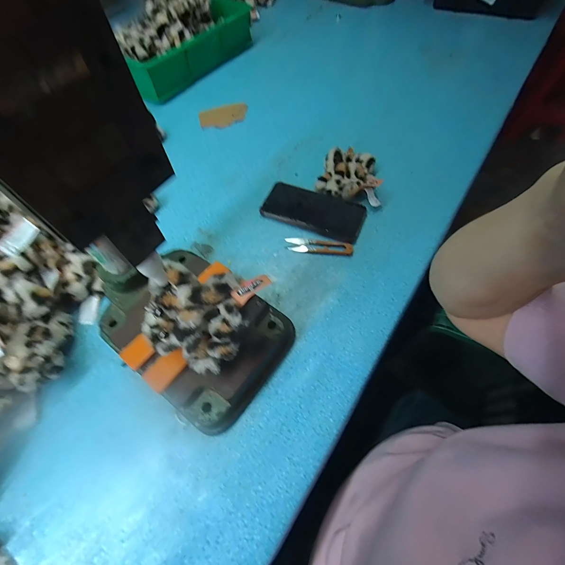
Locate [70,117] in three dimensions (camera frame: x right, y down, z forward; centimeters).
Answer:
(-9.7, -7.5, 13.0)

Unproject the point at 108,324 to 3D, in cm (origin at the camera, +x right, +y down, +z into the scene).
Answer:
(-22.4, 5.4, 36.7)

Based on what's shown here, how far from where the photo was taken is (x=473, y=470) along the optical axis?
0.234 m

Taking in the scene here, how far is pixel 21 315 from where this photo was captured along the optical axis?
353mm

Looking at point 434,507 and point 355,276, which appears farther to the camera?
point 355,276

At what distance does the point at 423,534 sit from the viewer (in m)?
0.233

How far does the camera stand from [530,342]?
22.4 centimetres

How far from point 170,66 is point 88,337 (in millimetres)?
603

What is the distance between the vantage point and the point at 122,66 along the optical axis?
5.41 inches

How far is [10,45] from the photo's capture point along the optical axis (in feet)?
0.339

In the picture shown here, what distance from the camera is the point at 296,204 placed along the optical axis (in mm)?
477

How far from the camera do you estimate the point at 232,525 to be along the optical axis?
0.285 m

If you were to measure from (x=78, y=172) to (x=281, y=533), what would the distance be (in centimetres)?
34.9

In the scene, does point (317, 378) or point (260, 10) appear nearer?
point (317, 378)

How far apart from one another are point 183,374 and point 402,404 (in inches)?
15.85

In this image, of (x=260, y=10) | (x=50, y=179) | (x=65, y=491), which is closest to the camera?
(x=50, y=179)

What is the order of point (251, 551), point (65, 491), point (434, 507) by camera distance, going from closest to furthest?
point (434, 507)
point (251, 551)
point (65, 491)

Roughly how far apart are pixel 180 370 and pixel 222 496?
5.36 inches

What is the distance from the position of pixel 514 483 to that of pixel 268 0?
4.160 ft

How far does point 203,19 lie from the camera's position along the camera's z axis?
697mm

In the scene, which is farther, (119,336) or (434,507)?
(119,336)

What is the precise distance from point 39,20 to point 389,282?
41.0 cm

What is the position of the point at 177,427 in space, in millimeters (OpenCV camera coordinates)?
(-122, 167, 329)
